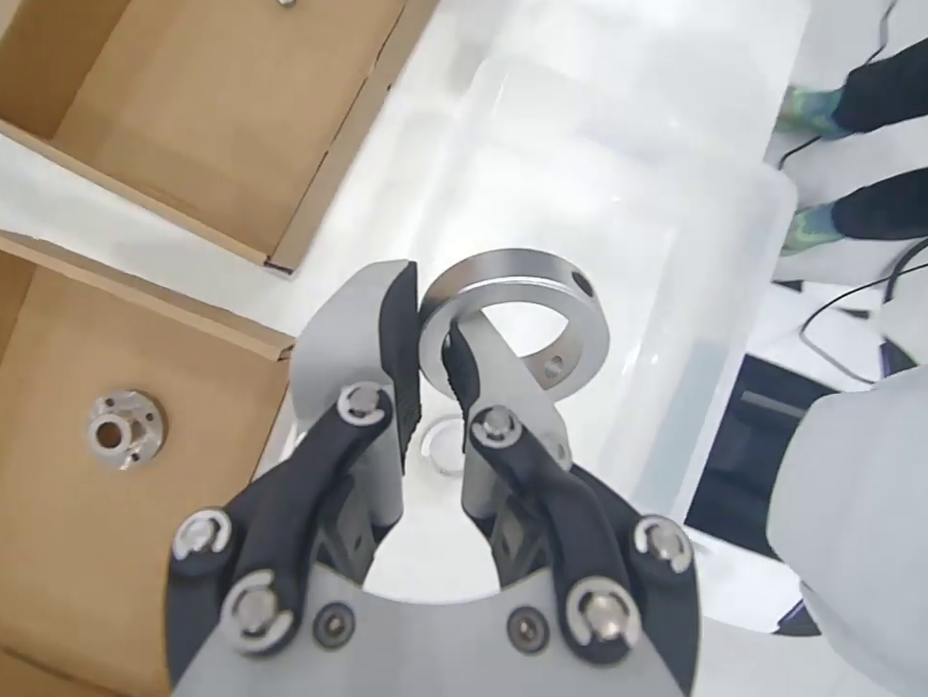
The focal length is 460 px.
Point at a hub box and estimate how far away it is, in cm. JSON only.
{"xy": [24, 525], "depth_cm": 31.4}
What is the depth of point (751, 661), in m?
1.090
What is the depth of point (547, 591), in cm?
6.4
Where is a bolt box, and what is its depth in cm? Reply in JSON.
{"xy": [215, 78], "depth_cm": 32.9}
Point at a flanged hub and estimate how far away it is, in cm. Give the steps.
Pixel: (125, 430)
Endpoints: (111, 392), (141, 462)
Apparent size = sqrt((141 - 111)^2 + (462 - 392)^2) = 76 px
Actual size ≈ 5.4 cm
Depth = focal length * actual size / apparent size = 460 * 5.4 / 76 = 32.7 cm
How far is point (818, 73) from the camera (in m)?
1.161
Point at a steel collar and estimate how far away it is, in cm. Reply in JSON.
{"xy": [502, 274], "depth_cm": 11.9}
